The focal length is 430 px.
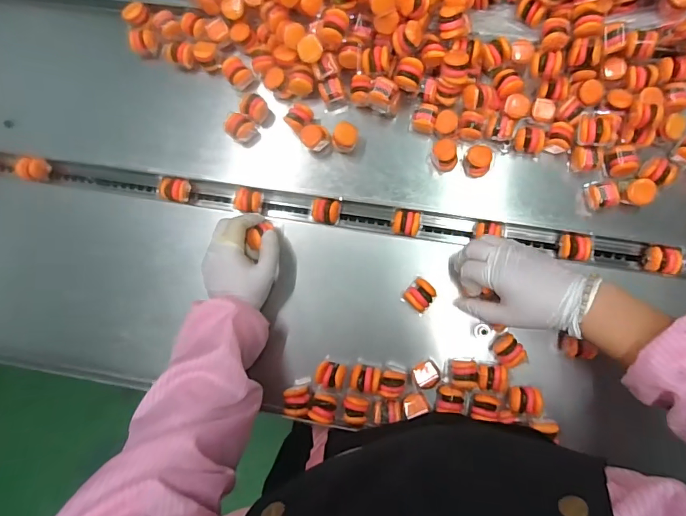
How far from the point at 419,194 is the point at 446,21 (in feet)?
0.644

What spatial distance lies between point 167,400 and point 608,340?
0.418m

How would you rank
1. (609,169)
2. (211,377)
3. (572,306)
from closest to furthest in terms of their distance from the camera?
(572,306), (211,377), (609,169)

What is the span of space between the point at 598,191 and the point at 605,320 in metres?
0.170

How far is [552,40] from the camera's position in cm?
47.9

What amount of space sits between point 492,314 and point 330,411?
21.2cm

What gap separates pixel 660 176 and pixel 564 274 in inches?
7.32

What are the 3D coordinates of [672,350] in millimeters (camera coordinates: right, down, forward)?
(270, 75, 345)

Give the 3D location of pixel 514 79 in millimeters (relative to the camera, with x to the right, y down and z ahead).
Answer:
(206, -213, 504)

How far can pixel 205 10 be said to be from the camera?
54.8 centimetres

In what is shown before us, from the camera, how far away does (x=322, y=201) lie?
21.26 inches

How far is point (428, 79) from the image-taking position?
51.3 cm

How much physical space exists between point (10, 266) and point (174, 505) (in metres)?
0.511

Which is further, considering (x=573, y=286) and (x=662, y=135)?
(x=662, y=135)

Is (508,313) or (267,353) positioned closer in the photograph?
(508,313)

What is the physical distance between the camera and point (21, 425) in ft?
5.100

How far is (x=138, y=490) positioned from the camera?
35.3cm

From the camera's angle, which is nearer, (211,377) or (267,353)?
(211,377)

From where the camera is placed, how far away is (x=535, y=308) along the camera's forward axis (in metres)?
0.417

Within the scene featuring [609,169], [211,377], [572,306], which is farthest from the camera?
[609,169]

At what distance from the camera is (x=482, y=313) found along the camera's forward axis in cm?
45.7

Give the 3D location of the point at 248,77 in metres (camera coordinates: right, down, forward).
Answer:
(-0.120, -0.234, 0.564)

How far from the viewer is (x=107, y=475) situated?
0.369 metres
